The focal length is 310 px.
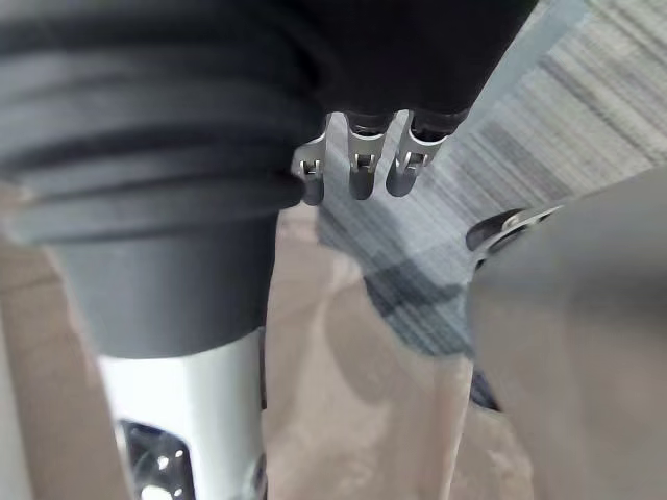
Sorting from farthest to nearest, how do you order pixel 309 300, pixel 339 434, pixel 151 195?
pixel 309 300, pixel 339 434, pixel 151 195

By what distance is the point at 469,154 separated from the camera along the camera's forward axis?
1.791ft

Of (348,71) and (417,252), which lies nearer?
(348,71)

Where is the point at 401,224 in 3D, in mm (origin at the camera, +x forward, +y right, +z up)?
(602, 145, 73)

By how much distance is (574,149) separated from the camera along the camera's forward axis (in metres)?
0.490

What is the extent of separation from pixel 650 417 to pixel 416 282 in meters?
0.511

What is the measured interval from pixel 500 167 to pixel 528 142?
2.10 inches

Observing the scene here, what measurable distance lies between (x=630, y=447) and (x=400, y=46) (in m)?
0.143

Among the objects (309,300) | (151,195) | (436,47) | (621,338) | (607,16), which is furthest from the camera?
(607,16)

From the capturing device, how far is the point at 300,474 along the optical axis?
0.219 m

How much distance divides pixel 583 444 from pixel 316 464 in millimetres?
174

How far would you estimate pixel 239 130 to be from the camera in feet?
0.167

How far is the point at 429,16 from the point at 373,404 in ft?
1.097

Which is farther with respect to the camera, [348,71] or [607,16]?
[607,16]

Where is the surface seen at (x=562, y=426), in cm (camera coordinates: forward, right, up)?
(13.2, 9.9, -6.9)

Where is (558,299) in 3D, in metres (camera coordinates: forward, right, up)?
(0.138, 0.101, -0.016)

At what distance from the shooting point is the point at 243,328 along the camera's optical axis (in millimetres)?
63

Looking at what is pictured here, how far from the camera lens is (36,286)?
0.180 m

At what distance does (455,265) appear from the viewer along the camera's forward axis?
0.573 meters

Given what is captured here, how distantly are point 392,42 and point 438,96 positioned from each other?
0.033 meters

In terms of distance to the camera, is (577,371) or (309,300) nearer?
(577,371)

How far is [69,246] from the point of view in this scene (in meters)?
0.050

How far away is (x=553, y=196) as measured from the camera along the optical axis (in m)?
0.506
